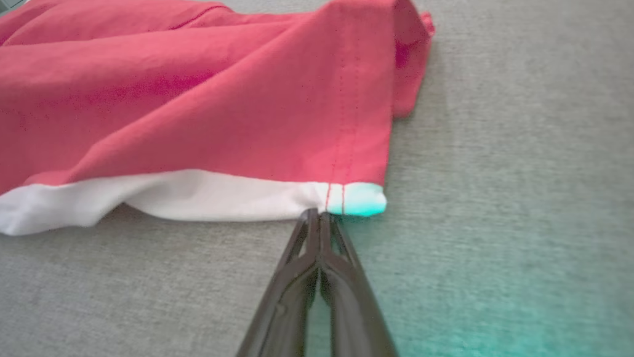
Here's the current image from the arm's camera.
By my estimate, point 447,218 is ninety-five millimetres from the camera.
In this image, the depth of point 176,171 is roughly one hundred fourteen millimetres.
The Euclidean distance from point 412,328 to point 450,340 measures ten millimetres.
The z-distance from the camera to point 9,283 is one hundred nineteen millimetres.
Seen from the camera, point 213,168 lies at a depth of one hundred fifteen millimetres.
The z-distance from the camera to point 212,312 is ninety-three millimetres.
Point 450,340 lies at roughly seventy-six millimetres from the camera.
